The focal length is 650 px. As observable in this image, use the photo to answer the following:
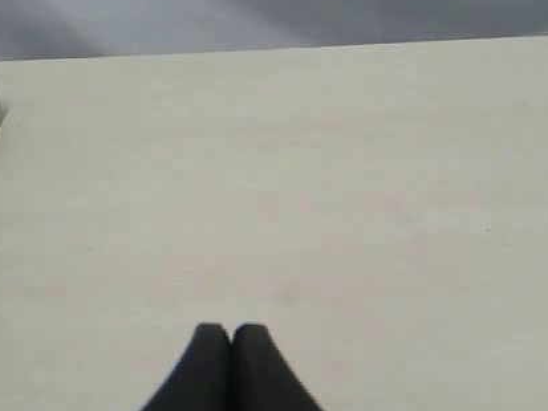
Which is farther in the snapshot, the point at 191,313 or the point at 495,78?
the point at 495,78

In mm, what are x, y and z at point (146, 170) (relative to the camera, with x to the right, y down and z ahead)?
(-96, -27, 487)

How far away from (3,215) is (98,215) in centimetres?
6.6

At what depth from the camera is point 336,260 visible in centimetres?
40.2

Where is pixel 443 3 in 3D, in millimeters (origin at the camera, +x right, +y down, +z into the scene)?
(229, -276, 923)

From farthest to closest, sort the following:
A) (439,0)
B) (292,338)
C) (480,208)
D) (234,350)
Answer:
1. (439,0)
2. (480,208)
3. (292,338)
4. (234,350)

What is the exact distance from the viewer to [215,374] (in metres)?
0.094

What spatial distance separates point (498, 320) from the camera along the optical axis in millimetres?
363

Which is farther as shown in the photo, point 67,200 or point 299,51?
point 299,51

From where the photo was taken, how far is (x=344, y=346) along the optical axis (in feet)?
1.130

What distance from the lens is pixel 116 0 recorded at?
0.898 metres

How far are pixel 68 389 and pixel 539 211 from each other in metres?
0.314

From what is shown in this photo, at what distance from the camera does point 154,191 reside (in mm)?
463

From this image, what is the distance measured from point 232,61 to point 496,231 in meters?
0.333

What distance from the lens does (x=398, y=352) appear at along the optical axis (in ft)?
1.124

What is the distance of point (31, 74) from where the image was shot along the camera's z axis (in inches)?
25.05

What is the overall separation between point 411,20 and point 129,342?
73.1 centimetres

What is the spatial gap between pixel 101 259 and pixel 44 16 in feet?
2.050

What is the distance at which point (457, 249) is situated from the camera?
412mm

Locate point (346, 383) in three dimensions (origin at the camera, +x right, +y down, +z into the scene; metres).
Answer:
(0.035, 0.087, 0.325)

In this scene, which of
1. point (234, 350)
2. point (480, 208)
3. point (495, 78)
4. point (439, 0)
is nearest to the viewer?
point (234, 350)

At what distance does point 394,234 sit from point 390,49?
1.013ft

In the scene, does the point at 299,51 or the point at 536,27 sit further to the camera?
the point at 536,27
